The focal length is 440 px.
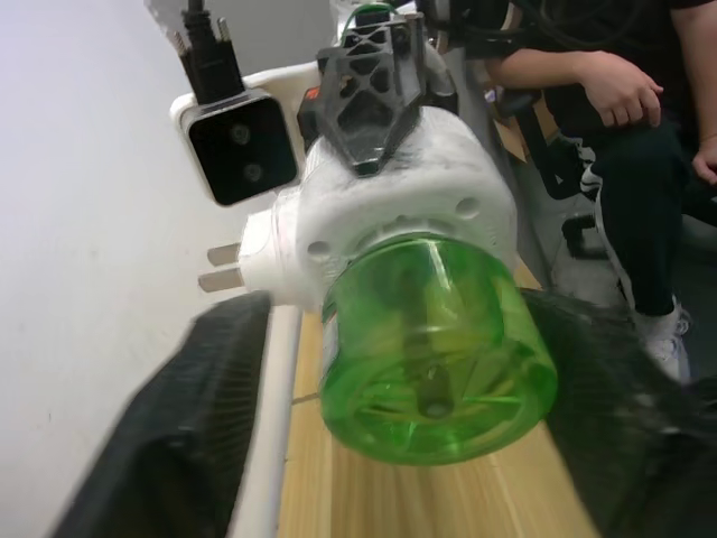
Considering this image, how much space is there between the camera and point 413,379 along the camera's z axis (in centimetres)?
7.1

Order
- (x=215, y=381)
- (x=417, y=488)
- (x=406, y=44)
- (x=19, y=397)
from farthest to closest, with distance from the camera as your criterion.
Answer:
(x=417, y=488) → (x=19, y=397) → (x=406, y=44) → (x=215, y=381)

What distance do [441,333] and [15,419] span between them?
10.35 inches

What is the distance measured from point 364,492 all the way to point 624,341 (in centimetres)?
33.4

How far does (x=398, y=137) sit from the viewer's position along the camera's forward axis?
9.7 cm

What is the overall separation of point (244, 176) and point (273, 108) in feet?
0.097

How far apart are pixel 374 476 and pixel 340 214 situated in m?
0.327

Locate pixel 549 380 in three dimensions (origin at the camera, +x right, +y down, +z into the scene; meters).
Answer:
(0.031, 0.018, 0.070)

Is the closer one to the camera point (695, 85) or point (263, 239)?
point (263, 239)

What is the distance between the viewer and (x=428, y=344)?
0.072m

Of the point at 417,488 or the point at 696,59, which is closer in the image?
the point at 417,488

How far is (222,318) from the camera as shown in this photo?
0.080 meters

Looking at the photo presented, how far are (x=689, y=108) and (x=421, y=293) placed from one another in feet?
3.461

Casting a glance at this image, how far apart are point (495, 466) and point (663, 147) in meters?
0.788

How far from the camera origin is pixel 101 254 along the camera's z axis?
1.122ft

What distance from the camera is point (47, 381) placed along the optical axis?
256mm

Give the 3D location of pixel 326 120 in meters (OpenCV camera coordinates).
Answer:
(-0.007, -0.034, 0.102)

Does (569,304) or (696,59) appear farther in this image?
(696,59)

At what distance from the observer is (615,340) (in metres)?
0.069

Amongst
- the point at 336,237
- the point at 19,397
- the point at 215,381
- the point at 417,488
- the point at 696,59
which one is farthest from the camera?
the point at 696,59

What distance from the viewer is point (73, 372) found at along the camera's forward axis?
27.4cm

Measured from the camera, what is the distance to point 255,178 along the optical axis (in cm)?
18.1

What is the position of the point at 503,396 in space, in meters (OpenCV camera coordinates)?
(0.024, 0.021, 0.073)
